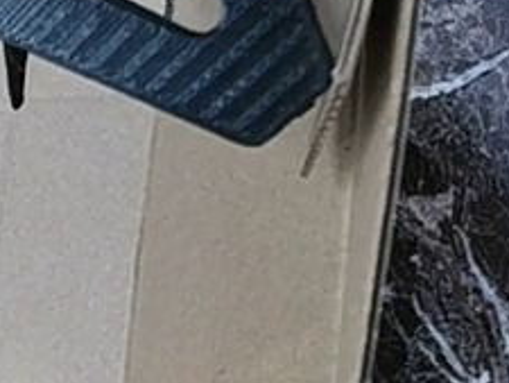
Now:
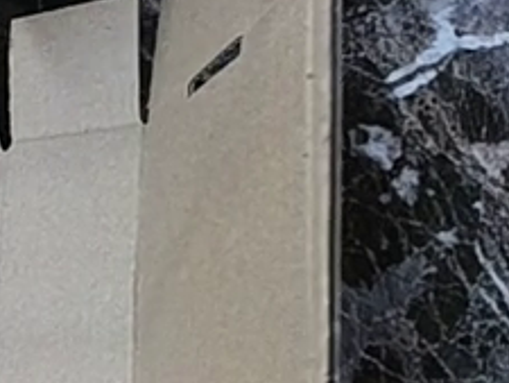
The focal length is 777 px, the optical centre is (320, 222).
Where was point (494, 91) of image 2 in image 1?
[430, 143]
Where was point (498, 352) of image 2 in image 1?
out of view
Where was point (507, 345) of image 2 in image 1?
out of view
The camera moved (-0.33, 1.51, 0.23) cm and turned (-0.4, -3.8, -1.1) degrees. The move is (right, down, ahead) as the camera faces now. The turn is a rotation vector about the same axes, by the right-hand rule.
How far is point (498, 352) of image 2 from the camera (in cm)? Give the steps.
In image 1: out of view, so can't triangulate
Estimated depth ~ 22.0 cm
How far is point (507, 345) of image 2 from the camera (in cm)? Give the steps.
In image 1: out of view, so can't triangulate
Estimated depth ~ 22.0 cm
